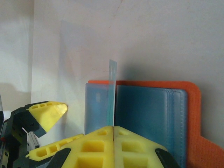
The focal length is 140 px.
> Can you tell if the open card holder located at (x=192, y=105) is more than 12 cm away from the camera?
No
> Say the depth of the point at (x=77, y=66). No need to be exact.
Depth: 23 cm.
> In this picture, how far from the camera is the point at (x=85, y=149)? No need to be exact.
About 7 cm from the camera.
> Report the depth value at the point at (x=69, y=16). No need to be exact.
25 cm, roughly.
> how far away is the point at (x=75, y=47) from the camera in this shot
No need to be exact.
23 cm or so.
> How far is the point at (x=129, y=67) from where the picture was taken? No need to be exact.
13 cm.
